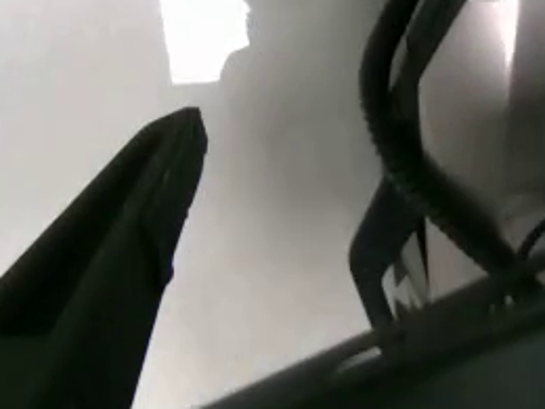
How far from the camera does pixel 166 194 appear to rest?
0.116 meters

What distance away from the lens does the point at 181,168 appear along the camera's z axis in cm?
12.3

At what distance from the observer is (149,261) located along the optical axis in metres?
0.112

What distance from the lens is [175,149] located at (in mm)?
122

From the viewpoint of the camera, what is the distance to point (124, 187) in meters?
0.113

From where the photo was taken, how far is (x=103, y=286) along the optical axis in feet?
0.311

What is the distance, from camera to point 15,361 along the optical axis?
0.085 metres

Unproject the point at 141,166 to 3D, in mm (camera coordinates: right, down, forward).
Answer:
(-20, -6, 117)

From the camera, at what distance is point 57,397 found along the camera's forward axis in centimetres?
8.5

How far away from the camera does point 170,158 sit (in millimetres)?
120
